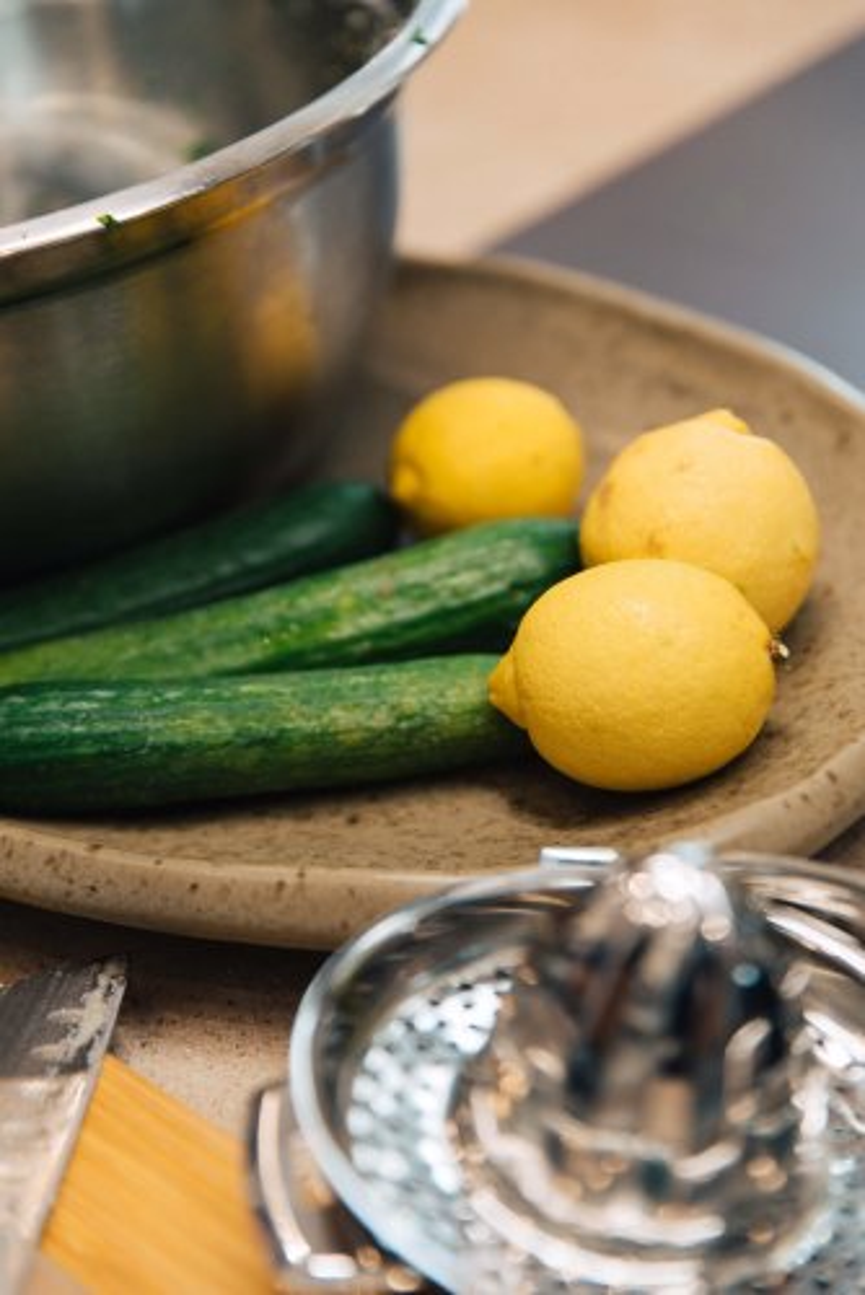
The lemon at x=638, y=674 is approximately 0.065m in width.
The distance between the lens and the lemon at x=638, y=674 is 0.875m.
